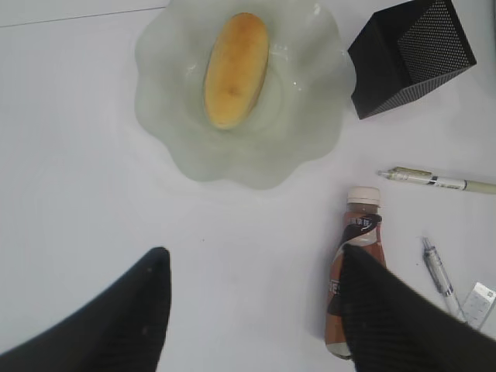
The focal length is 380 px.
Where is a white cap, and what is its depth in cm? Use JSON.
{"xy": [362, 195], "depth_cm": 38.2}
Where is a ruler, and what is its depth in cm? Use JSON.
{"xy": [477, 306], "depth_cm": 41.6}
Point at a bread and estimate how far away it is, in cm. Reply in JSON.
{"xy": [235, 77], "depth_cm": 36.0}
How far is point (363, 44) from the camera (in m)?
0.360
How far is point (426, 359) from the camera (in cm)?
6.6
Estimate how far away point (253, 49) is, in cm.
36.8
